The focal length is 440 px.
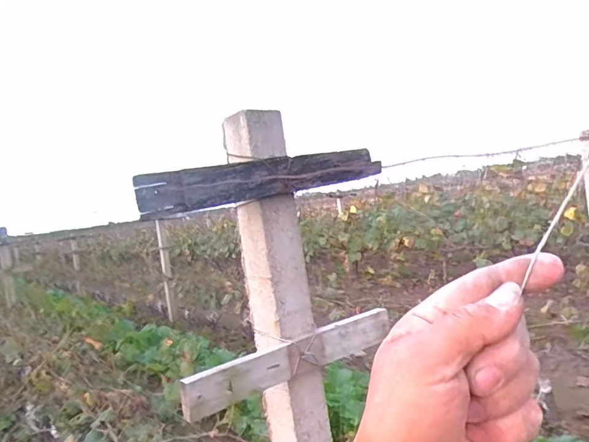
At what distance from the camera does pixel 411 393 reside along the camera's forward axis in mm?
200

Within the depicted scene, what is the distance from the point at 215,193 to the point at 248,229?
0.616 feet

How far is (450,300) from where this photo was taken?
23.5 cm

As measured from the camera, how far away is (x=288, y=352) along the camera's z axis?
0.91 meters

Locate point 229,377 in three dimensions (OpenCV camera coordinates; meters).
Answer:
(-0.124, 0.297, 0.826)

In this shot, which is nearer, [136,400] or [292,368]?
[292,368]

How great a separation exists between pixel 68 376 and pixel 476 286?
261.2cm

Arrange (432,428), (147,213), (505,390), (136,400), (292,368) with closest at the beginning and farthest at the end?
1. (432,428)
2. (505,390)
3. (147,213)
4. (292,368)
5. (136,400)

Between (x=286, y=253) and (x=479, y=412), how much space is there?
728 millimetres

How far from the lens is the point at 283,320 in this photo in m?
0.94

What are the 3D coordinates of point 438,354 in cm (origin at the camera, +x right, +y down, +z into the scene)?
(6.8, 6.3, 20.6)

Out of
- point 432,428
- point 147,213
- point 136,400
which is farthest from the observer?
point 136,400

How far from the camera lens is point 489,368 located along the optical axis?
0.21 m

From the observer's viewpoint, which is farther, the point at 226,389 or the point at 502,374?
the point at 226,389

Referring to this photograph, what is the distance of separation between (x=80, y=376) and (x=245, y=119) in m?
2.09

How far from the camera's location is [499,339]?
21.2 cm

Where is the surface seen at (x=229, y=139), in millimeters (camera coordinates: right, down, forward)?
(-134, -169, 905)

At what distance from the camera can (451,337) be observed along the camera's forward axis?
20.9cm

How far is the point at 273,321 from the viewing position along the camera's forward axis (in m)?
0.93

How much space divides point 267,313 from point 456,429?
29.65 inches

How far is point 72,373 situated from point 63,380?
56 millimetres

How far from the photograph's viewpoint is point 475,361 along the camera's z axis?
21.5 centimetres
